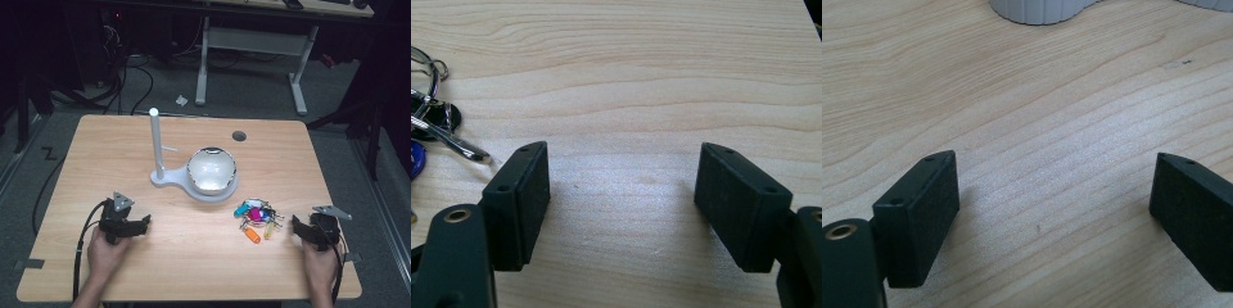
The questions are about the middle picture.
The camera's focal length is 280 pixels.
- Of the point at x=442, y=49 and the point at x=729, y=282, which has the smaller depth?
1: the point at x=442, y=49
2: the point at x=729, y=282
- 2: the point at x=729, y=282
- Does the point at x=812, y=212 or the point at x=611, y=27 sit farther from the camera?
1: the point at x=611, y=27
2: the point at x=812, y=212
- 1: the point at x=611, y=27
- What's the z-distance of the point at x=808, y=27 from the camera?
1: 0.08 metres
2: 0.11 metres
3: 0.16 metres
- 3: 0.16 metres
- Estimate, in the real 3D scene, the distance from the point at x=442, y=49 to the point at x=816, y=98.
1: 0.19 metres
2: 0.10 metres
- 1: 0.19 metres
